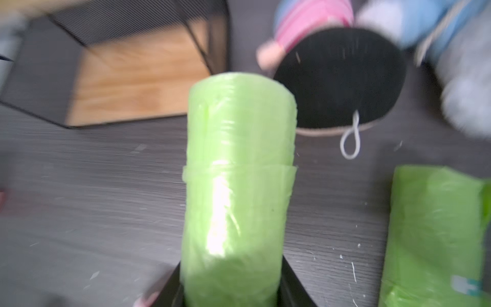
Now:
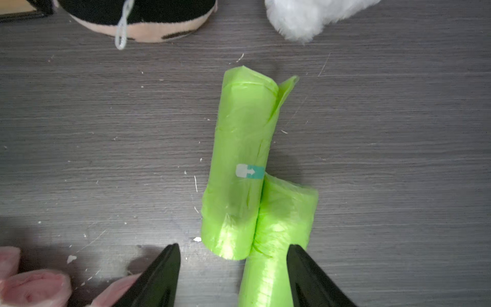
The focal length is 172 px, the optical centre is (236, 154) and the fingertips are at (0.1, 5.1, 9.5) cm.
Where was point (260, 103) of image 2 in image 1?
[470, 209]
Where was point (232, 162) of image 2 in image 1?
[442, 270]
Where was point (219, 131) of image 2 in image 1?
[409, 227]
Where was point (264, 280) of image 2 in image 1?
out of view
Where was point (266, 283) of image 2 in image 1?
out of view
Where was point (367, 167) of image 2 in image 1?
out of view
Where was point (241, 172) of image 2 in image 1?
[459, 285]
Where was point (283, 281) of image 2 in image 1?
out of view
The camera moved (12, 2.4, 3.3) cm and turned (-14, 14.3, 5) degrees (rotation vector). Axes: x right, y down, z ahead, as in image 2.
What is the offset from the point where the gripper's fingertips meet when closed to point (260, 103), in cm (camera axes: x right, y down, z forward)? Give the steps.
Match in image 1: (470, 209)
Lens distortion: small
With the camera's turn undone = (470, 209) rotated by (14, -14.3, -5) degrees = (374, 144)
Parallax in x = 374 - 260 = 114 px
Pixels from centre = 374 - 236 = 138 px
Depth = (focal length * move right - pixels from centre * move ahead) / parallax = (172 * 12 - 138 * 3.3) / 114 = (2064 - 455.4) / 114 = 1608.6 / 114 = 14.1 cm
Right of the camera ~ 2.0 cm
Down from the camera ~ -3.9 cm
Offset = (right, down, depth) - fingertips = (2.0, -3.9, 14.1) - (0.1, 5.1, 9.5) = (1.9, -9.0, 4.6) cm
If I closed now, would that point be between the fingertips? no
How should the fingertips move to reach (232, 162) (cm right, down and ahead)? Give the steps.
Match in image 1: (442, 270)
Lens distortion: small
With the camera's turn undone = (442, 270) rotated by (14, -14.3, -5) degrees = (352, 189)
Parallax in x = 352 - 232 = 120 px
Pixels from centre = 352 - 236 = 116 px
Depth = (focal length * move right - pixels from centre * move ahead) / parallax = (172 * 12 - 116 * 3.3) / 120 = (2064 - 382.8) / 120 = 1681.2 / 120 = 14.0 cm
Right of the camera = (x - centre x) * depth / focal length = (232 - 236) * 14.0 / 172 = -0.3 cm
Down from the camera = (y - centre y) * depth / focal length = (162 - 154) * 14.0 / 172 = 0.7 cm
Offset = (right, down, depth) - fingertips = (-0.3, 0.7, 14.0) - (0.1, 5.1, 9.5) = (-0.4, -4.4, 4.5) cm
If I closed now, would that point be between the fingertips? no
